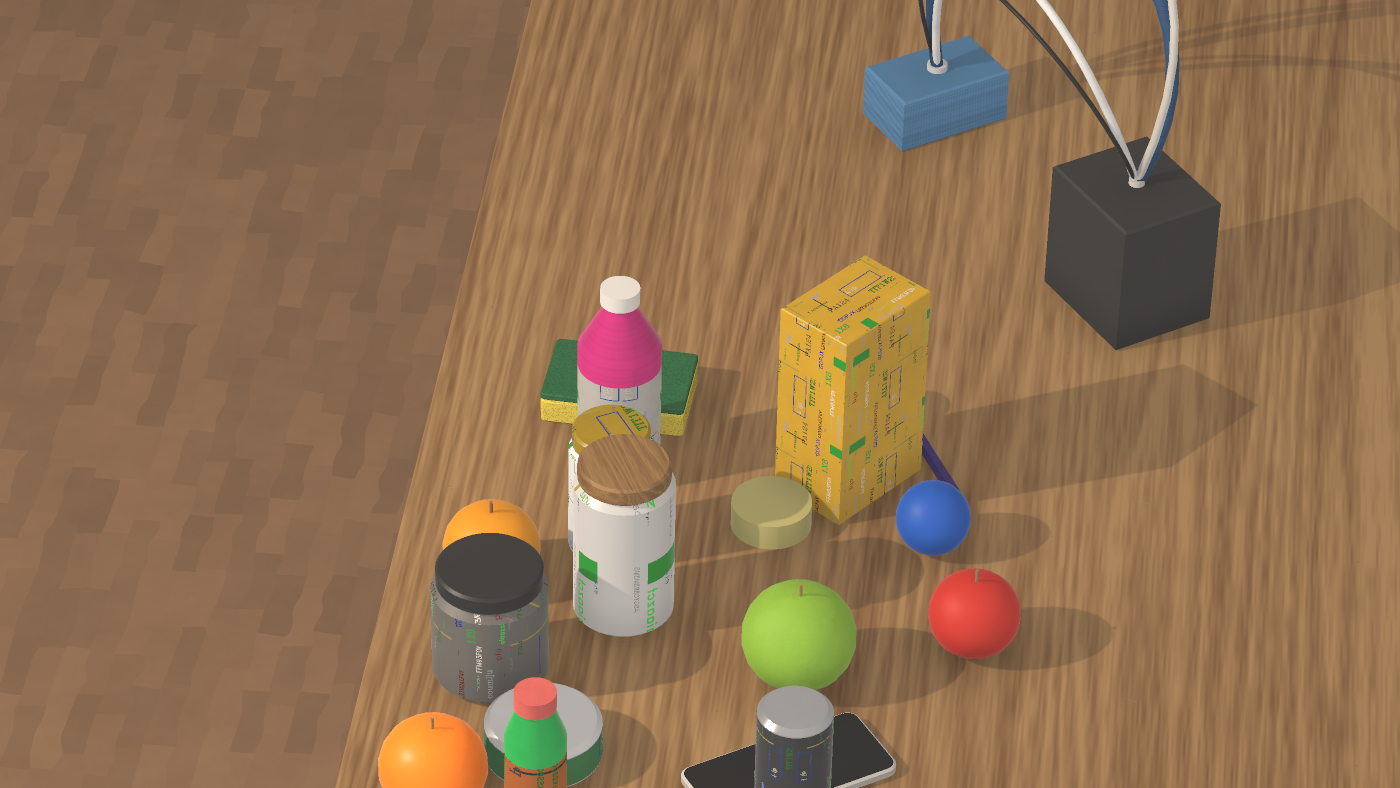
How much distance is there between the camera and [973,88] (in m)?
4.168

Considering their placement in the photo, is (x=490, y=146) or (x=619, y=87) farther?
(x=490, y=146)

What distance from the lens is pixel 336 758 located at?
186.21 inches

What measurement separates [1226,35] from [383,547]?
3.671 feet

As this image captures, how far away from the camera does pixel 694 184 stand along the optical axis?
4127 millimetres

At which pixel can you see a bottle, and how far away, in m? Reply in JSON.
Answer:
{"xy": [535, 738], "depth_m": 3.429}

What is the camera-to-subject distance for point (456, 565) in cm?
357.8

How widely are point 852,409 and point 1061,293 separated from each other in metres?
0.351

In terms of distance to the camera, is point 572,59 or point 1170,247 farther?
point 572,59

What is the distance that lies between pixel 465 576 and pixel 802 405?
0.324m

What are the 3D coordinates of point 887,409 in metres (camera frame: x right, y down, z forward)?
(0.141, 0.012, 3.756)

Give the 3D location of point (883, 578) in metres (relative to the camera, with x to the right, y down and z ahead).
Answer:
(0.138, 0.138, 3.730)

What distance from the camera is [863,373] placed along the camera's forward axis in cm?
370.7

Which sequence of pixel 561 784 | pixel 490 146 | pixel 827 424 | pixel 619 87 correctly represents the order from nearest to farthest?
pixel 561 784 < pixel 827 424 < pixel 619 87 < pixel 490 146

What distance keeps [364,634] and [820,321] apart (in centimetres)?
128.3

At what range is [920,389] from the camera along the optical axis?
377.9 centimetres

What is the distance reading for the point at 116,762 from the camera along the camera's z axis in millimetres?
4720

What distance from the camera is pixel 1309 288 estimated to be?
4.027 m
